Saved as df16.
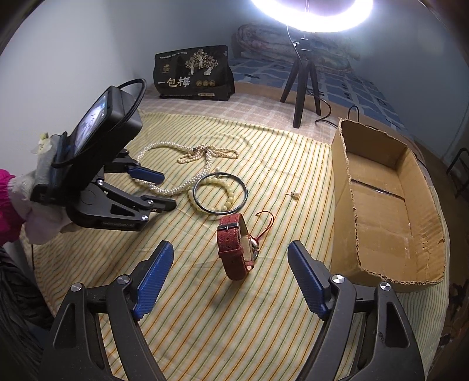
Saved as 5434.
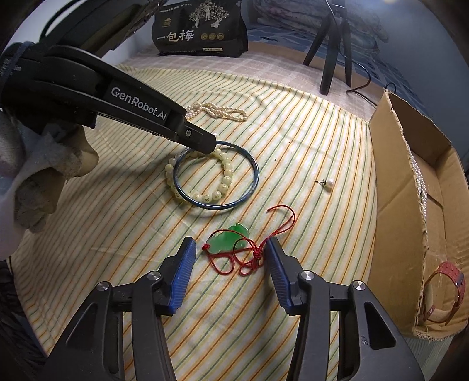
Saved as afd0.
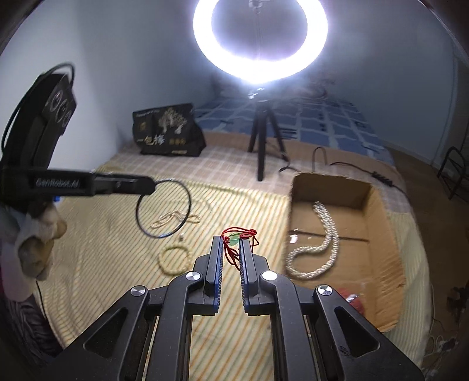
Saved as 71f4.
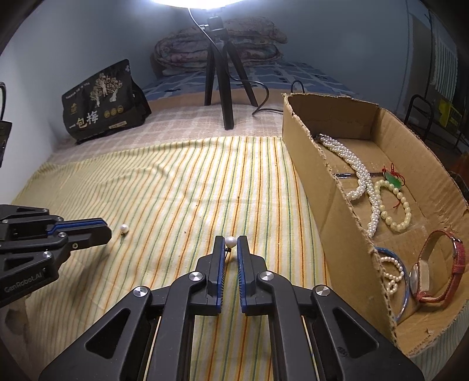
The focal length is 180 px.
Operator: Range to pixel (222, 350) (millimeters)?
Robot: 84mm or so.
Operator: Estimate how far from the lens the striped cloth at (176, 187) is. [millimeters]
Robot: Somewhere near 185mm.
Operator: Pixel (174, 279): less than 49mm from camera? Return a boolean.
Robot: false
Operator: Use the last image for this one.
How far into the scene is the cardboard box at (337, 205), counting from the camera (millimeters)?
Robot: About 92mm.
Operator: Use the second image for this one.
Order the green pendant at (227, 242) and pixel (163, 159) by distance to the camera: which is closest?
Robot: The green pendant at (227, 242) is closer.
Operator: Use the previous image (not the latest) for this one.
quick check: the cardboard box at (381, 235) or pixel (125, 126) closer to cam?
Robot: Going with the cardboard box at (381, 235).
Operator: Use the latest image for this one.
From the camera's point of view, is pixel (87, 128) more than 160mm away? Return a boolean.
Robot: true
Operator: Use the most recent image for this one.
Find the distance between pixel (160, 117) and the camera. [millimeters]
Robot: 335mm or so.
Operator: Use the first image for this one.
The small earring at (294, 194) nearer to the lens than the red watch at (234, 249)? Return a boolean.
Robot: false
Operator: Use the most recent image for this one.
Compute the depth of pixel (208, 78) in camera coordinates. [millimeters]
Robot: That's 299mm.
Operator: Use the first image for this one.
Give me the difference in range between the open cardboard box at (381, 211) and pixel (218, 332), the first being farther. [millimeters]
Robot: By about 62mm.
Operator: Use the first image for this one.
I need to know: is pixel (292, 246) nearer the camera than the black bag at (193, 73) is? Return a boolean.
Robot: true
